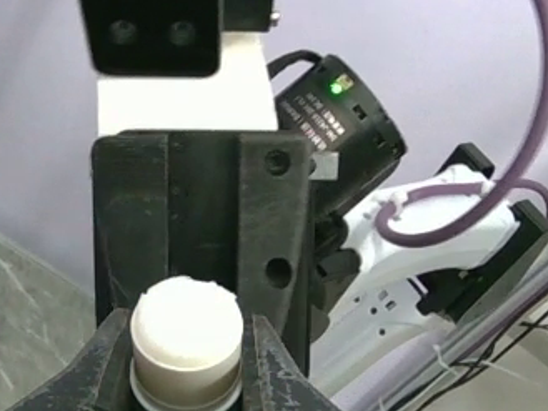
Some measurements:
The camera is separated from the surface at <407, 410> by 94.4 cm.
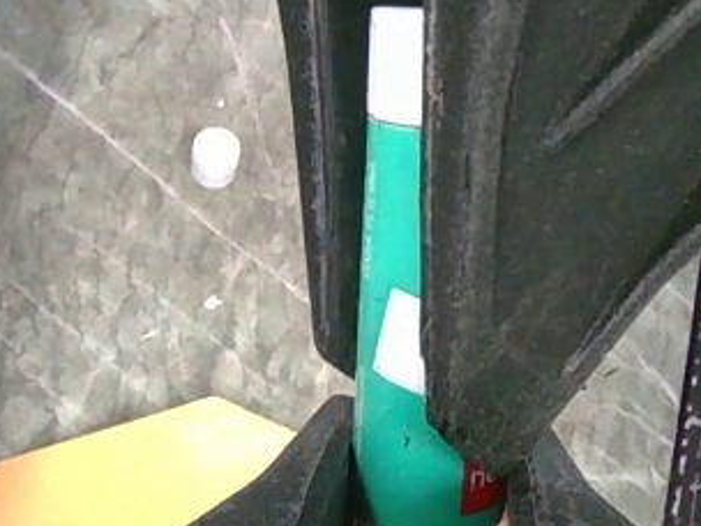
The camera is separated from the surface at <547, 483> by 10.5 cm.
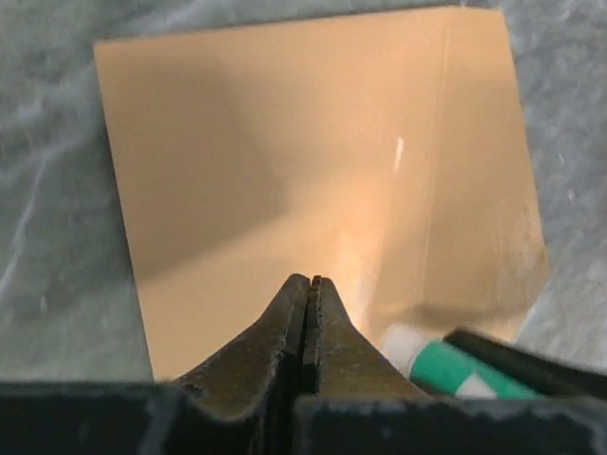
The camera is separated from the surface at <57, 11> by 12.2 cm.
